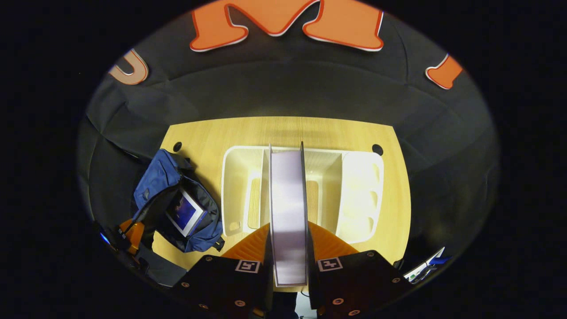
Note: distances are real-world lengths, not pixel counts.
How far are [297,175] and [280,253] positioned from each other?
0.091 metres

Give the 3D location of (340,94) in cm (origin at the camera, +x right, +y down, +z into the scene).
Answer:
(15.8, -22.0, 33.5)

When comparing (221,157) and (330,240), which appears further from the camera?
(221,157)

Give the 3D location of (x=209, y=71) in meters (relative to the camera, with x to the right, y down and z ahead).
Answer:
(-0.184, -0.256, 0.243)

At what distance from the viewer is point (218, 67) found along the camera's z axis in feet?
0.768

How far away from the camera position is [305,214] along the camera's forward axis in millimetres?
128

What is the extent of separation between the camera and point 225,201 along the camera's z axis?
297 millimetres

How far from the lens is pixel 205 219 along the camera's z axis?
1.228 feet

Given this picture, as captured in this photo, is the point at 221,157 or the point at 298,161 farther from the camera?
the point at 221,157

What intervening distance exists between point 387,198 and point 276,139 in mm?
488

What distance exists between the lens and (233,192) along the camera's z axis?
1.145ft

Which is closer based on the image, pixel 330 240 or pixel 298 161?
pixel 330 240

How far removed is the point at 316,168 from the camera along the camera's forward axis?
368mm

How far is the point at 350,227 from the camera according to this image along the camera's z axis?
252 millimetres

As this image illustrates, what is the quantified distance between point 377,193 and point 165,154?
2.096 ft

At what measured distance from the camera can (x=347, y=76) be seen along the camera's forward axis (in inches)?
10.04

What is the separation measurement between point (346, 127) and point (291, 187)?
47.7 cm
